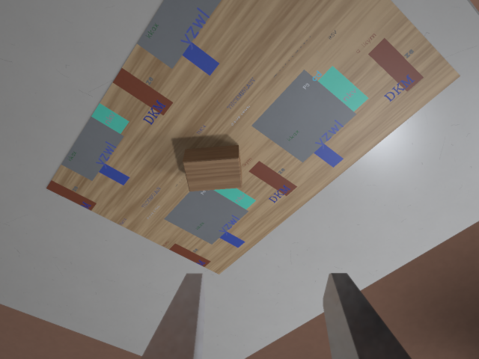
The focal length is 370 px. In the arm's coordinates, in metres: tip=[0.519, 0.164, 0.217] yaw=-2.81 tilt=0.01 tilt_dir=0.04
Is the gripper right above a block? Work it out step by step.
Block: at (212, 168)
Spot straight below the gripper: (248, 24)
Error right in the picture ~ -0.037 m
Error up in the picture ~ -0.146 m
Picture right, in the arm's axes = (cos(yaw), sin(yaw)) = (cos(-2.81), sin(-2.81)) = (-0.946, -0.326)
Picture up, in the arm's axes = (-sin(yaw), cos(yaw)) = (0.326, -0.946)
Move = error right * picture right + error up * picture up = -0.037 * (-0.946, -0.326) + (-0.146) * (0.326, -0.946) = (-0.013, 0.150) m
Goal = tip + move = (0.519, 0.164) + (-0.013, 0.150) = (0.506, 0.314) m
Distance to move = sqrt((-0.013)**2 + 0.150**2) = 0.151 m
Lined up (within 0.02 m)? 0.151 >= 0.02, so no
